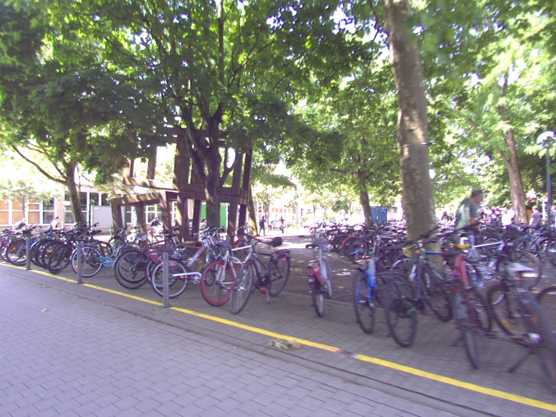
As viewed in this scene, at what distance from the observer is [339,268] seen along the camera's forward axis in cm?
961

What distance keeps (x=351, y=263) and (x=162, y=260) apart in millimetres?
5819

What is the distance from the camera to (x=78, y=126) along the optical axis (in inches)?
256

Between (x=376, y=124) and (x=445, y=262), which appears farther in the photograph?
(x=376, y=124)

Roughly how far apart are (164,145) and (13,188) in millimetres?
25367

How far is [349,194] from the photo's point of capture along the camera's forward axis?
156 feet

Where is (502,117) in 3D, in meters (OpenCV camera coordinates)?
(13.69, -5.39, 23.72)

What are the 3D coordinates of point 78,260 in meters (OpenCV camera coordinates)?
(-4.98, 1.26, 8.83)

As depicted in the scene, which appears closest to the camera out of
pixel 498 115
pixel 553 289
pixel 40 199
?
pixel 553 289

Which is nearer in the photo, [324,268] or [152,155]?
[152,155]

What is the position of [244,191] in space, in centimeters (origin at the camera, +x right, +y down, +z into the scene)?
(-129, -64, 1416)

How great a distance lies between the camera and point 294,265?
9937mm

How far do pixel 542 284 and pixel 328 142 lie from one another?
6.71m

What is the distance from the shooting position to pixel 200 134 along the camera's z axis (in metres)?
10.9

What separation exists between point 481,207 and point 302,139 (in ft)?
24.2

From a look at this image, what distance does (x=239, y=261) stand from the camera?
11643mm

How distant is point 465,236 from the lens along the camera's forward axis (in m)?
7.23

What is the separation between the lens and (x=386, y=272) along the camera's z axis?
891cm

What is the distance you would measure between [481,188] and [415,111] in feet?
6.97

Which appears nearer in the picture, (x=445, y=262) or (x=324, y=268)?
(x=445, y=262)

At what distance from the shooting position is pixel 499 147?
23.0m

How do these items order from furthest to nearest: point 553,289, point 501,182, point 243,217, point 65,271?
point 501,182 → point 243,217 → point 65,271 → point 553,289

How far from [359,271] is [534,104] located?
21.5 feet
